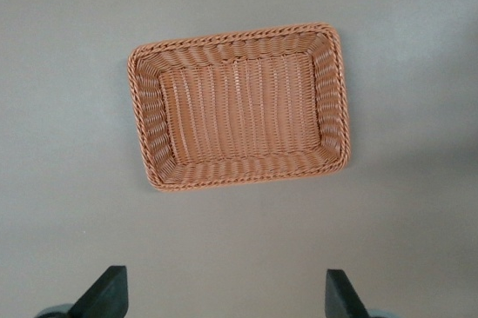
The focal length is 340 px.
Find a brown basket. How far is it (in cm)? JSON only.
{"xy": [234, 108], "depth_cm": 60.7}
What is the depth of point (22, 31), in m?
0.596
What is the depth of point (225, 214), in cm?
64.4
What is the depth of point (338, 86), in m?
0.541
